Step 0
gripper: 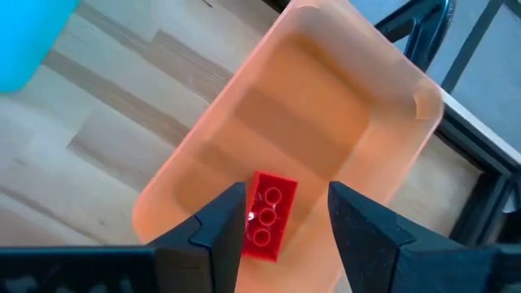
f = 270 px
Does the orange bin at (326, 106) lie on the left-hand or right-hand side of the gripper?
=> Should be right.
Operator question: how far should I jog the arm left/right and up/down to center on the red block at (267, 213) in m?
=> I'd say 0.009 m left and 0.062 m down.
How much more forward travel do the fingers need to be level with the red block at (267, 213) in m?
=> Looks like 0.075 m.
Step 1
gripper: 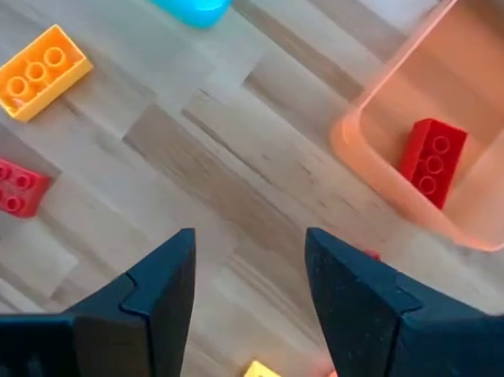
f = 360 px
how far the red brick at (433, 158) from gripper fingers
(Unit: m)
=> I estimate 0.216 m.
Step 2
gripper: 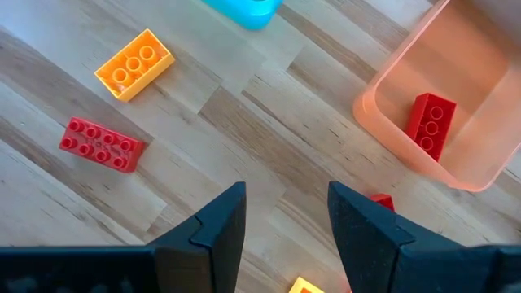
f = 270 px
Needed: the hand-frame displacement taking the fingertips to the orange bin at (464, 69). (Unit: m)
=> Shift 0.207 m right, 0.035 m up and 0.204 m forward.
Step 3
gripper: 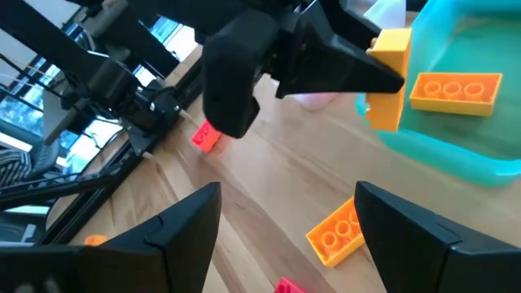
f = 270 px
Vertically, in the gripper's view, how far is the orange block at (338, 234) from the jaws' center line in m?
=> Target offset 0.099 m down.
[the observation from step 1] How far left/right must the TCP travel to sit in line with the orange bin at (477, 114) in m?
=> 0.200 m right or so.
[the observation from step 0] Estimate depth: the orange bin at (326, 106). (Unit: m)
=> It's about 0.234 m away.
